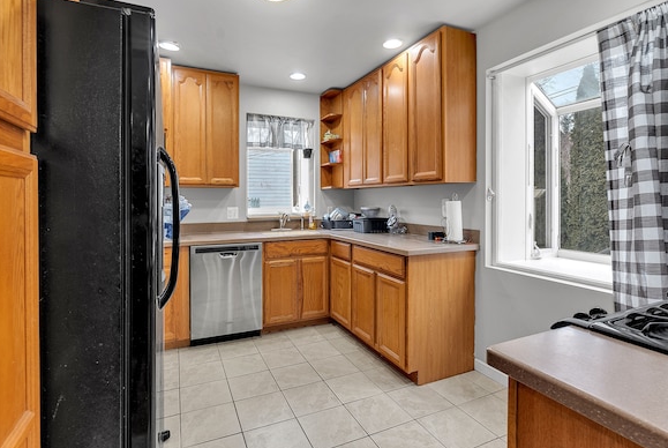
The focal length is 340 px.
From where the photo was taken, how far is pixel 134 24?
2.90 ft

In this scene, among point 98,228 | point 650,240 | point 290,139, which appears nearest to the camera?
point 98,228

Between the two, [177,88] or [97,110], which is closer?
[97,110]

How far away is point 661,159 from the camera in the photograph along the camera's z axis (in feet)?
5.33

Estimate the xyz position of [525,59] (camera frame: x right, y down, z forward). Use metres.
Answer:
(1.22, -1.05, 2.21)

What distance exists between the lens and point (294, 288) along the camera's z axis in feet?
11.0

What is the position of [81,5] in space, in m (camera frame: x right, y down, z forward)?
(-0.61, -0.53, 0.81)

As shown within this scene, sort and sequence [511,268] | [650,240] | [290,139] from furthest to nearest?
[290,139] > [511,268] > [650,240]

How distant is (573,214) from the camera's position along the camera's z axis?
2328 mm

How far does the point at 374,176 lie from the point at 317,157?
107 centimetres

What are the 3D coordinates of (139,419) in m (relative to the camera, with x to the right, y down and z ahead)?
(-0.51, 0.51, 0.89)

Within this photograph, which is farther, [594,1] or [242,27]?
[242,27]

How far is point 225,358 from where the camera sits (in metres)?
2.78

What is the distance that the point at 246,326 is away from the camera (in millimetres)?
3140

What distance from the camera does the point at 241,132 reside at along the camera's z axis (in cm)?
370

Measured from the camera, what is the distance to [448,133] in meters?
2.46

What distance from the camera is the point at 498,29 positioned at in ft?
7.76

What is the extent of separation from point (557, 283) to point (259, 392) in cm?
199

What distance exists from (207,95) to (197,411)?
2.65 meters

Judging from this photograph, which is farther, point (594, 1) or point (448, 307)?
point (448, 307)

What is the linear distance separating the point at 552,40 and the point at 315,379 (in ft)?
8.62

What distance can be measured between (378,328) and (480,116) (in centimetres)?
177

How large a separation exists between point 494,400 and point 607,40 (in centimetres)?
213
